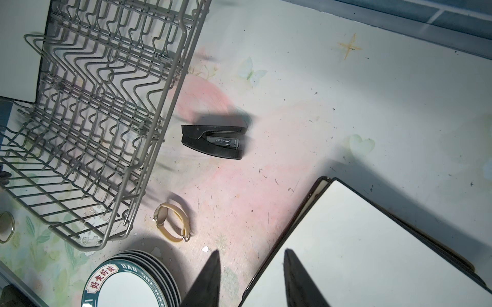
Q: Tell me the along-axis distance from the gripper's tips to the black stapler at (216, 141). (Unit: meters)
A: 0.190 meters
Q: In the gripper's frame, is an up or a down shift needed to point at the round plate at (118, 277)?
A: Down
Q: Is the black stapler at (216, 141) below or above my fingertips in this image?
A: Above
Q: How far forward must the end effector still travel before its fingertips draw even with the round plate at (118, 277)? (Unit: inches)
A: 4.7 inches
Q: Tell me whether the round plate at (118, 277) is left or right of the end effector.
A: Left
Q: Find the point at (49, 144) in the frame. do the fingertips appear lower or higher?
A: Lower
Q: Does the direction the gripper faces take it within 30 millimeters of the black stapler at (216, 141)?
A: No
